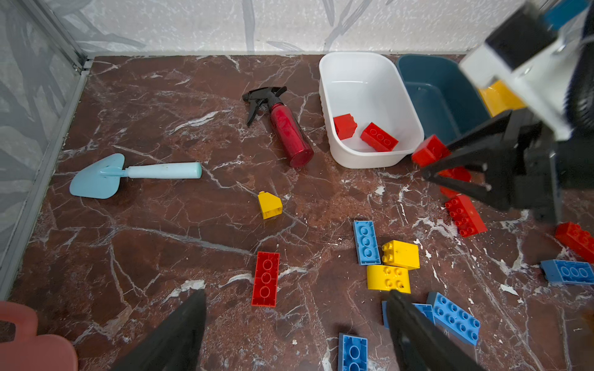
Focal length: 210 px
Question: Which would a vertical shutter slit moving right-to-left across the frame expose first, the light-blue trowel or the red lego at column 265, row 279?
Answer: the red lego

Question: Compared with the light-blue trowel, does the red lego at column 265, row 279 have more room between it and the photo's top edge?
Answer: yes

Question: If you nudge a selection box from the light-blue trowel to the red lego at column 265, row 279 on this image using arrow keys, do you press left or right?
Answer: right

